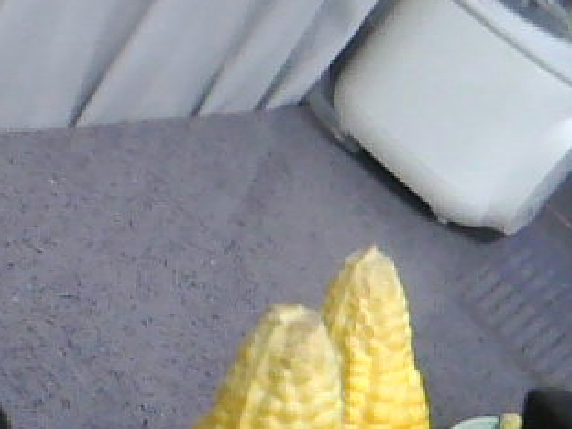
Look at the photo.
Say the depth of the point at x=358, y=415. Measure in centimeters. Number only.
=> 21.5
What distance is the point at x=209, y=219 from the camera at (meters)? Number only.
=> 0.616
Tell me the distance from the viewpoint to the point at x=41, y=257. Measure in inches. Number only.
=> 19.5
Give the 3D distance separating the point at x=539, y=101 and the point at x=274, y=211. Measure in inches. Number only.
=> 9.2
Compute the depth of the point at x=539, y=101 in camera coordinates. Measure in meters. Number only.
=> 0.723
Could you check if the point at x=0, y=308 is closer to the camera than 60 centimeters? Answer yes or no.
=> Yes
